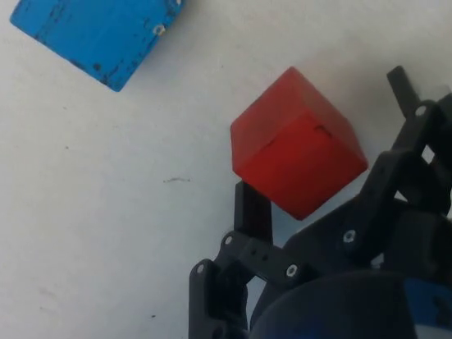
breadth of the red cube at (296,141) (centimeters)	6.6
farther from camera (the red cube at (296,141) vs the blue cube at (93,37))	red cube
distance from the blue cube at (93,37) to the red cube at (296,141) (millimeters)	97
